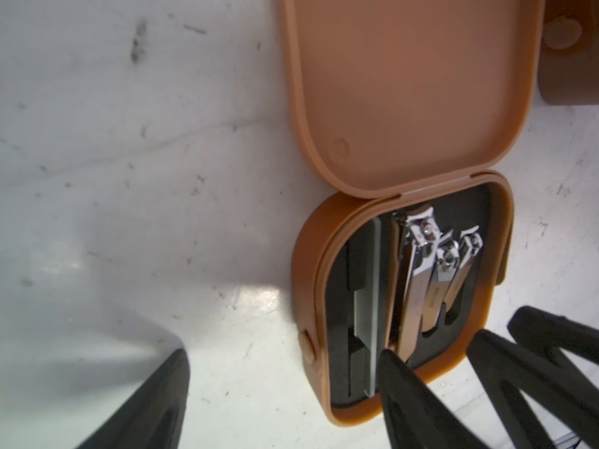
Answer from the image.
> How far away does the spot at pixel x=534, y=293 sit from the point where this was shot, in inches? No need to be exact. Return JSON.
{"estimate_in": 9}
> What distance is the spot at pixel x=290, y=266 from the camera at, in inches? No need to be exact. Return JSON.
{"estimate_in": 4}
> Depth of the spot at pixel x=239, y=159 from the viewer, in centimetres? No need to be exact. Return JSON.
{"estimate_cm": 8}
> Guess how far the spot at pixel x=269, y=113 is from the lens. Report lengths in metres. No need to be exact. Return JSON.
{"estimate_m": 0.08}
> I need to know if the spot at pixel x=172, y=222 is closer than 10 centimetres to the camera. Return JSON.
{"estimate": true}
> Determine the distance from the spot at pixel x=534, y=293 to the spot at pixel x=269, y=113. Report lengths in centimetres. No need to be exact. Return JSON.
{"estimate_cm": 26}
